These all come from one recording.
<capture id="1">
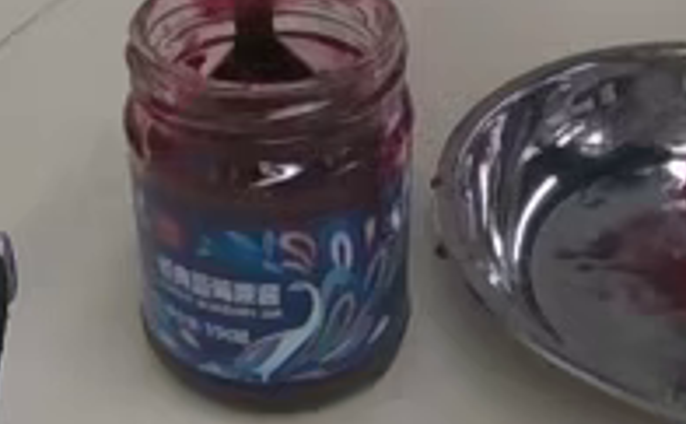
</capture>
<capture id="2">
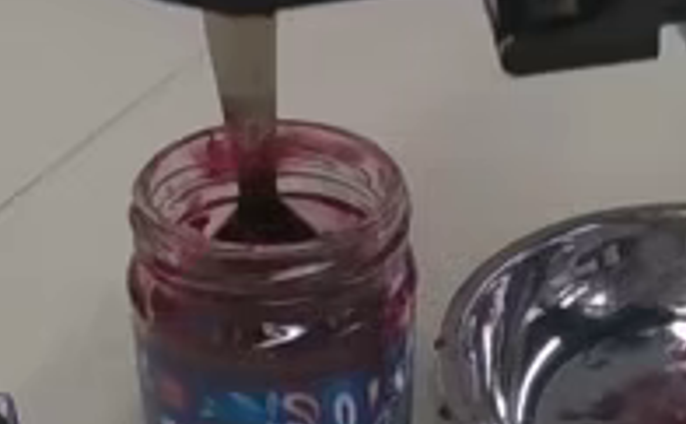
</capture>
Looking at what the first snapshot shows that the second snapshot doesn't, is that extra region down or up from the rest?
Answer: down
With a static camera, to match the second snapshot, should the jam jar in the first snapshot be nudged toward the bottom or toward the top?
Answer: toward the bottom
